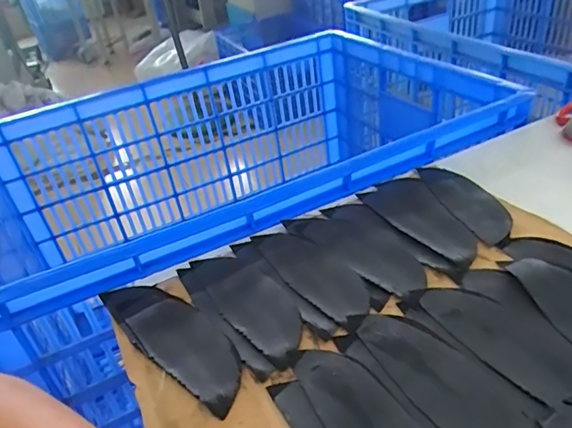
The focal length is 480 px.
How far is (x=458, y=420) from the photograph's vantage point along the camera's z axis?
0.27 meters

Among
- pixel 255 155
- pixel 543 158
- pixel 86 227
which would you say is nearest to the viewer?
pixel 543 158

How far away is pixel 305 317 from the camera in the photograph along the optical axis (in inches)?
13.85

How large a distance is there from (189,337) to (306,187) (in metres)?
0.20

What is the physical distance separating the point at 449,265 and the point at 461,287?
0.088 feet

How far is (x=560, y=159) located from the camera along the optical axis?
495 mm

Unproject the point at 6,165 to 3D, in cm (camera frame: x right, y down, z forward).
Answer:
(-43.0, -7.5, 73.4)

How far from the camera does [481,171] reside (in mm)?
498

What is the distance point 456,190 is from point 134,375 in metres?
0.33

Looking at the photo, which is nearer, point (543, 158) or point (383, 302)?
point (383, 302)

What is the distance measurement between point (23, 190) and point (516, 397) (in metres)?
0.78

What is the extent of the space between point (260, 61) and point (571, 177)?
580mm

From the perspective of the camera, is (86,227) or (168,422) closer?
(168,422)

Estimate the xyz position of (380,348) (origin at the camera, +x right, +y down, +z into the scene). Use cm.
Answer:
(6.4, 9.1, 32.4)

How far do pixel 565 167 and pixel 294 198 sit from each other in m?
0.28

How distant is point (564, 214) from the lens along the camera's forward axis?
0.43m

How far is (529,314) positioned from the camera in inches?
12.88

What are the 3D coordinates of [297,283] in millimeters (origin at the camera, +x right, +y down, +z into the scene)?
(10, 56, 384)

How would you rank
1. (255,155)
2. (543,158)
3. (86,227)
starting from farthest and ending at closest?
(255,155)
(86,227)
(543,158)

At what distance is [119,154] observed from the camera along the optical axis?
845 mm

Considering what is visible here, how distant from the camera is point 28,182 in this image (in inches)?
30.89

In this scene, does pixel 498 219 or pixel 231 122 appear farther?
pixel 231 122

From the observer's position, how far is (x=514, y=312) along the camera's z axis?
0.33 m
